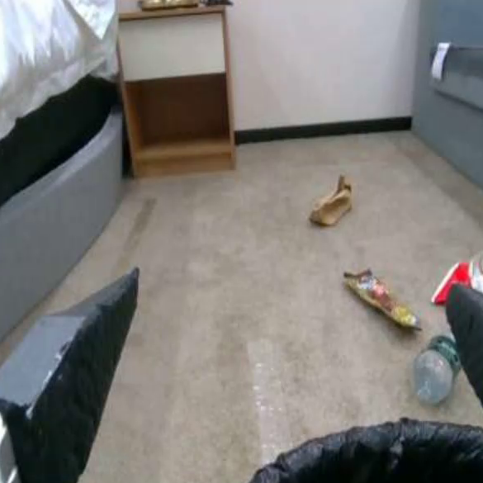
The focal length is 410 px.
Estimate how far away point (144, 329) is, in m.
0.827
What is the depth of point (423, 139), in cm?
173.1
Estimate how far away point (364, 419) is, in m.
0.626
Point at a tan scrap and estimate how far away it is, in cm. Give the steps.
Position in the image: (333, 202)
Edges: (317, 225), (351, 185)
Size in pixels = √((351 - 317)² + (225 - 185)²) = 52 px
Actual size ≈ 16.1 cm
Depth = focal length × actual size / size in pixels = 410 × 16.1 / 52 = 126.9 cm
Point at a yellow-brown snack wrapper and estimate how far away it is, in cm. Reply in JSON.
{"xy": [381, 300], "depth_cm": 85.0}
